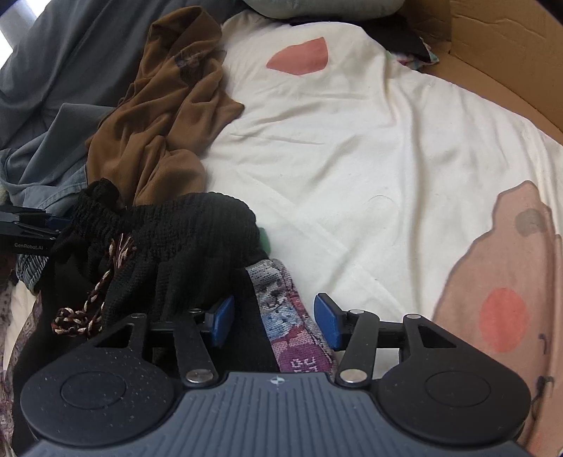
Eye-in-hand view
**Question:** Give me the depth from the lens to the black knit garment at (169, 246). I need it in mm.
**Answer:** Approximately 142 mm.

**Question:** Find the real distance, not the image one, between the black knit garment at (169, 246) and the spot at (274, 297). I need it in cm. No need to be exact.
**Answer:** ~7 cm

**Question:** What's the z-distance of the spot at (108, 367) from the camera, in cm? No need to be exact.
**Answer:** Somewhere near 5 cm.

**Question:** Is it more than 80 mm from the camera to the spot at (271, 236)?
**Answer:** Yes.

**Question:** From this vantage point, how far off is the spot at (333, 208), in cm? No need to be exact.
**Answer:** Depth: 18 cm.

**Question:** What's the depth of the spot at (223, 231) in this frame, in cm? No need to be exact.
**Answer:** I'd estimate 14 cm.

